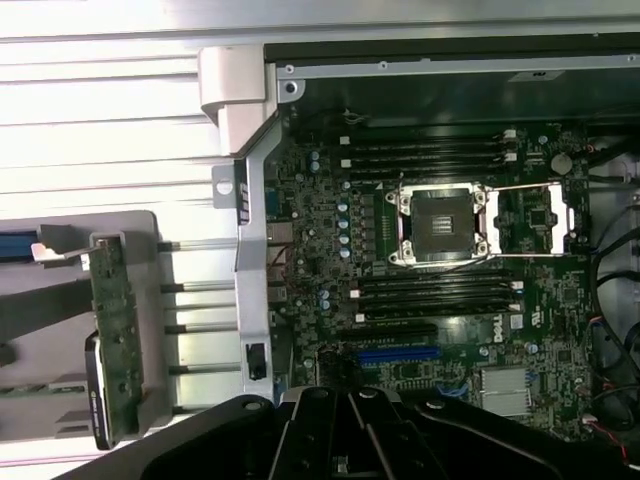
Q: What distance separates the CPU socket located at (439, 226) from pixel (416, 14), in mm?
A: Close to 202 mm.
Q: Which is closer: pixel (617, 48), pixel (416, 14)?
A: Pixel (617, 48) is closer.
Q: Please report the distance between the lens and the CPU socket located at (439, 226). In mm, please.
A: Its depth is about 360 mm.
